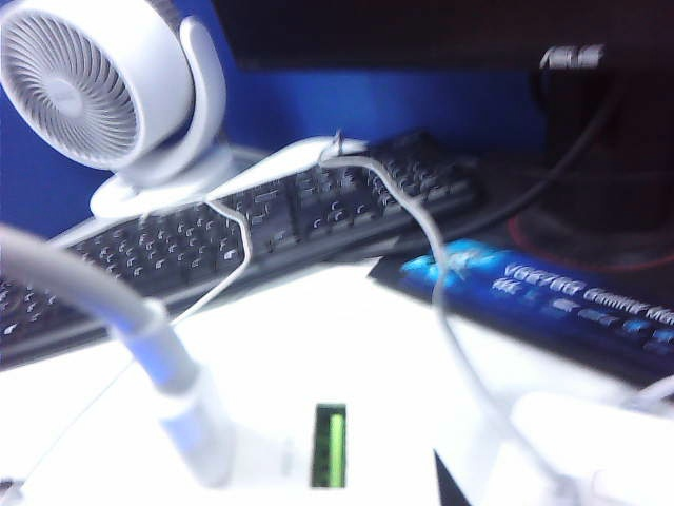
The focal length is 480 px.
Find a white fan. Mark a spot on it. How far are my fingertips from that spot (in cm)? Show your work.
Where the fingertips would meet: at (298, 438), depth ≈ 9.6 cm
White fan: at (111, 78), depth ≈ 53.5 cm
Ahead = object depth − fingertip depth = 53.5 − 9.6 = 43.9 cm
Right of the fingertips ≈ -24.9 cm
Down from the fingertips ≈ -22.9 cm
Total distance = √(ahead² + right² + down²) = √(43.9² + (-24.9)² + (-22.9)²) = 55.4 cm
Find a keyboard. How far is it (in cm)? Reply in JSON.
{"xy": [314, 213], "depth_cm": 39.8}
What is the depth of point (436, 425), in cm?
25.0
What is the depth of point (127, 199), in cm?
62.3
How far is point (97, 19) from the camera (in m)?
0.494
